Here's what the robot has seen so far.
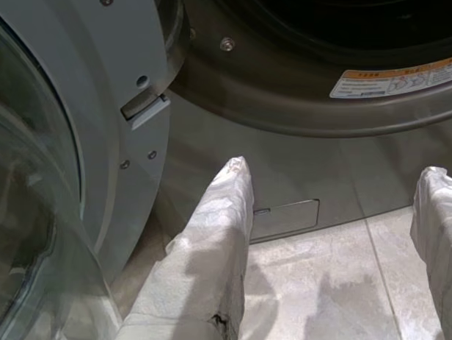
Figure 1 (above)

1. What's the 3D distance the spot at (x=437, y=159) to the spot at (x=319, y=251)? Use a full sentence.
The distance separating the spot at (x=437, y=159) and the spot at (x=319, y=251) is roughly 24.3 cm.
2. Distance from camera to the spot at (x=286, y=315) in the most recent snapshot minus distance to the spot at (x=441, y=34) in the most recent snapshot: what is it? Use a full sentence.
Relative to the camera, the spot at (x=286, y=315) in the most recent snapshot is deeper than the spot at (x=441, y=34) in the most recent snapshot by 24.7 cm.
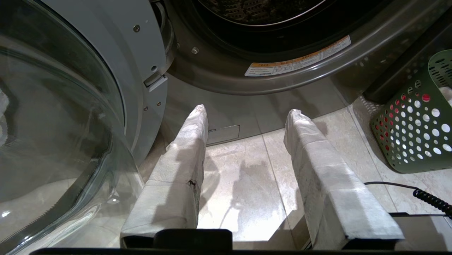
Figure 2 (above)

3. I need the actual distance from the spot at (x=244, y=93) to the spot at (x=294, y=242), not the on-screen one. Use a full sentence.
The estimated distance from the spot at (x=294, y=242) to the spot at (x=244, y=93) is 47.3 cm.
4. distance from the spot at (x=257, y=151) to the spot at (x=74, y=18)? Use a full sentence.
A string stretched from the spot at (x=257, y=151) to the spot at (x=74, y=18) would measure 66.1 cm.
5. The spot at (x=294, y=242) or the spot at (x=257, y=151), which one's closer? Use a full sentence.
Depth-wise, of the spot at (x=257, y=151) and the spot at (x=294, y=242), the nearer is the spot at (x=294, y=242).
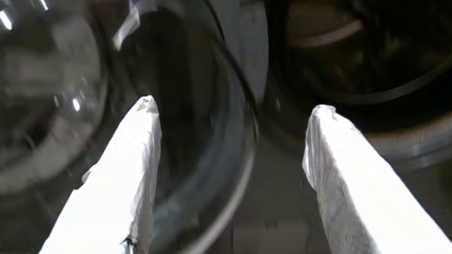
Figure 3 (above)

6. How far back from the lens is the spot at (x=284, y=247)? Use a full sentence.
In this image, the depth of the spot at (x=284, y=247) is roughly 95.4 cm.
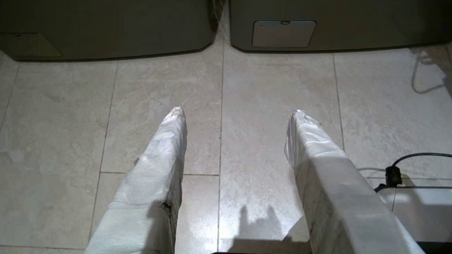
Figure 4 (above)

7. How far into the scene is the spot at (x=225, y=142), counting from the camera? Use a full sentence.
The scene depth at the spot at (x=225, y=142) is 82.9 cm.
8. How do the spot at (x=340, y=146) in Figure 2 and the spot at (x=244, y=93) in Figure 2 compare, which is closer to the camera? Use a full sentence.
Of the spot at (x=340, y=146) in Figure 2 and the spot at (x=244, y=93) in Figure 2, the camera is closer to the spot at (x=244, y=93) in Figure 2.
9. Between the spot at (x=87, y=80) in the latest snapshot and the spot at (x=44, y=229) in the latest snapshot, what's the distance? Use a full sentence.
The direct distance between the spot at (x=87, y=80) in the latest snapshot and the spot at (x=44, y=229) in the latest snapshot works out to 46.0 cm.
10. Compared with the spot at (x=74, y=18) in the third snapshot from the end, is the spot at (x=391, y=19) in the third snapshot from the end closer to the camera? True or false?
false
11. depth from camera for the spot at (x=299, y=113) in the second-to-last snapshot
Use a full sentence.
The spot at (x=299, y=113) in the second-to-last snapshot sits 76.1 cm from the camera.
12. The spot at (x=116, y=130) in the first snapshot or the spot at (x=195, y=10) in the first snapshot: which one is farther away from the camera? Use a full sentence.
Between the spot at (x=116, y=130) in the first snapshot and the spot at (x=195, y=10) in the first snapshot, the more distant from the lens is the spot at (x=195, y=10) in the first snapshot.
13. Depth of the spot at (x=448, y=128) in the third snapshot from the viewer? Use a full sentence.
From where the picture was taken, the spot at (x=448, y=128) in the third snapshot is about 82.1 cm away.
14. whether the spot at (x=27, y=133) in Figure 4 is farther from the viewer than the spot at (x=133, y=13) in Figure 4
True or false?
true
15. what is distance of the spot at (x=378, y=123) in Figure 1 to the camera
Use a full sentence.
The spot at (x=378, y=123) in Figure 1 lies at roughly 51.7 cm from the camera.
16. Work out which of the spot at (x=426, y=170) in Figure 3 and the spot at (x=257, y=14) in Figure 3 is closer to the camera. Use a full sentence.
For the spot at (x=426, y=170) in Figure 3 versus the spot at (x=257, y=14) in Figure 3, closer to the camera is the spot at (x=257, y=14) in Figure 3.
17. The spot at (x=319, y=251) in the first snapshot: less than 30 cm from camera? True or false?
false
